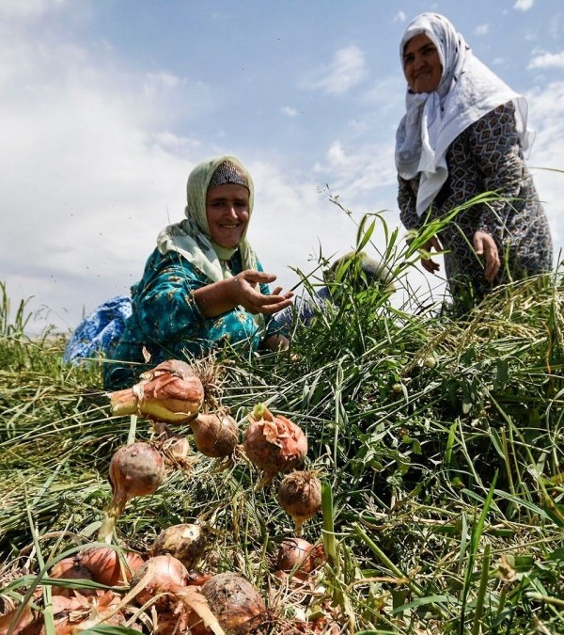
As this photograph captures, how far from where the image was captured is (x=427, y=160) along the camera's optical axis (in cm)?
222

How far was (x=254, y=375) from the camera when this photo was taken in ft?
4.21

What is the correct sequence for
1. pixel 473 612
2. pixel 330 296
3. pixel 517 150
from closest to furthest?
pixel 473 612 < pixel 330 296 < pixel 517 150

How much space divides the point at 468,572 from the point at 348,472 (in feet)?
1.34

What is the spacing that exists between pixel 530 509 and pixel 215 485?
45cm

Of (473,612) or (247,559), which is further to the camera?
(247,559)

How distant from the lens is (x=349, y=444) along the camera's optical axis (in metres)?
0.97

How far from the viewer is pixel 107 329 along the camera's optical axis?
9.55 feet

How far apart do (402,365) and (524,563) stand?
594 mm

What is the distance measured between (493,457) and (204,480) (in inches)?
19.8

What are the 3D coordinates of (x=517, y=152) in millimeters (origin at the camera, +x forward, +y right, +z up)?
(2074, 888, 621)

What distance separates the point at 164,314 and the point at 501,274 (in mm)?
1221

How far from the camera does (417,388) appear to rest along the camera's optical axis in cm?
110

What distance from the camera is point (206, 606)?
19.7 inches

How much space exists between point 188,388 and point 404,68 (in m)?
2.21

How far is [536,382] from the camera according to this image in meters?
1.03

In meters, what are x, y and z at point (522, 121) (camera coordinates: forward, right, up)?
(2.17, 0.95, 0.77)

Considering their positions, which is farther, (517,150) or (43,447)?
(517,150)

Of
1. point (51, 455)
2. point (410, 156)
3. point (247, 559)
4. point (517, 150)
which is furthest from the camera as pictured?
point (410, 156)

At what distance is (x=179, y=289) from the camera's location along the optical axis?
182 cm

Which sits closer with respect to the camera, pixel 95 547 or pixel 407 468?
pixel 95 547

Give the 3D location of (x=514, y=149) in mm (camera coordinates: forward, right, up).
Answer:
(2059, 871, 630)

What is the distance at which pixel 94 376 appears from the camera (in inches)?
86.1
